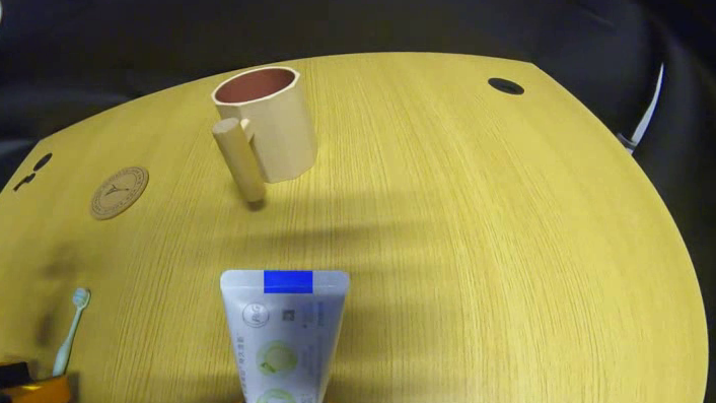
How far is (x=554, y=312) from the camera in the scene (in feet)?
0.676

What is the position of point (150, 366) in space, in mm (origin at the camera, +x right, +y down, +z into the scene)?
(-155, 140, 180)

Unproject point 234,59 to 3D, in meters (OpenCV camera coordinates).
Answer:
(-0.199, -0.304, 0.512)

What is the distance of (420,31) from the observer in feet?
1.612

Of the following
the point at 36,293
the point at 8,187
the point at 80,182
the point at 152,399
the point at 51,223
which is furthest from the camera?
the point at 8,187

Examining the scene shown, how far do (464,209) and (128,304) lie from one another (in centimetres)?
31.4

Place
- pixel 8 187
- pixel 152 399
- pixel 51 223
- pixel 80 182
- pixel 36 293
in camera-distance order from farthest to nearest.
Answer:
pixel 8 187 → pixel 80 182 → pixel 51 223 → pixel 36 293 → pixel 152 399

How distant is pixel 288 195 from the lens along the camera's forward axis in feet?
0.979

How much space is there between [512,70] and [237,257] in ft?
1.855

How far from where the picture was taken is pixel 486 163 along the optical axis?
31.9 centimetres

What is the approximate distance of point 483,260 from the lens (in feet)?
0.791

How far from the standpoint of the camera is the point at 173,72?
1.653ft

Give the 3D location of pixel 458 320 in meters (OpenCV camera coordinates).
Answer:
(0.075, 0.089, 0.208)

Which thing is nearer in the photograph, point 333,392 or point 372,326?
point 333,392

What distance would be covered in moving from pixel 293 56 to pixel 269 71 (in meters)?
0.292

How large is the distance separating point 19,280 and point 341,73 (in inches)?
22.81

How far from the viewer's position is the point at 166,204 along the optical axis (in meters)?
0.305

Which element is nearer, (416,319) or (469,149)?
(416,319)

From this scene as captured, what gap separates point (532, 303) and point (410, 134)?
230 mm

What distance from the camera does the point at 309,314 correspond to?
88 mm

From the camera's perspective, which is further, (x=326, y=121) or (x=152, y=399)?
(x=326, y=121)

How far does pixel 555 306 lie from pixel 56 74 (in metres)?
0.828

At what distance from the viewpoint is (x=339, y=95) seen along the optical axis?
1.405 feet
